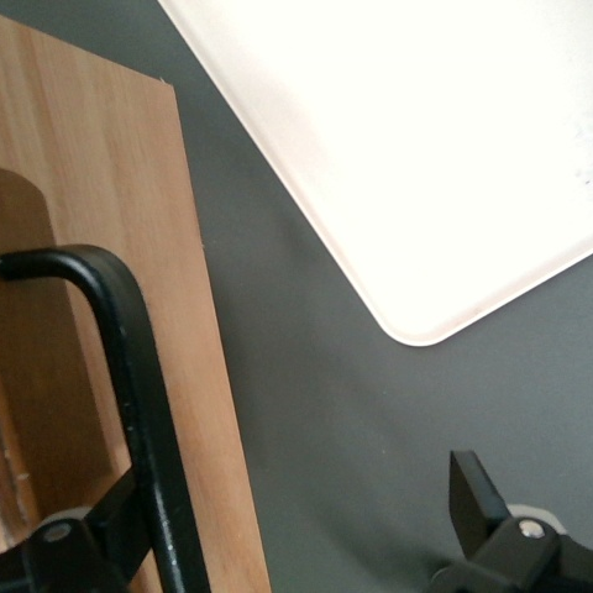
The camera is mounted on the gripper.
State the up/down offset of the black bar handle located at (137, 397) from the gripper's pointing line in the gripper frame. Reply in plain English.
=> It's 0.034 metres up.
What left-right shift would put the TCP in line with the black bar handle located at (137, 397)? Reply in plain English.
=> For the black bar handle located at (137, 397): 0.038 metres left.
